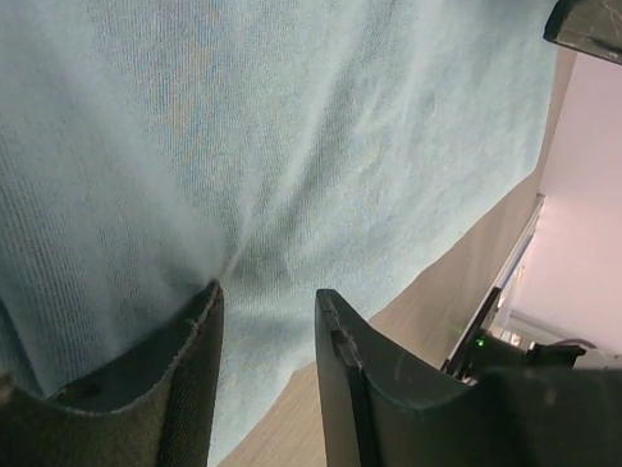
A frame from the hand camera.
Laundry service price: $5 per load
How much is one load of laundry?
$5

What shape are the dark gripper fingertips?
Tapered, narrowing toward the tips

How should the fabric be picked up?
Pinch a raised fold gently between the fingers and lift slowly so it doesn't snag.

How far is the surface at (534, 349) from where the picture was taken? Give it in mm.
632

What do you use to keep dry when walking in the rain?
An umbrella

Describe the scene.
A large piece of pale, ribbed fabric lies on a light brown surface, with soft folds running through it. Two dark gripper fingers reach in from the bottom edge. Some dark objects and a pale pinkish area can be seen at the right.

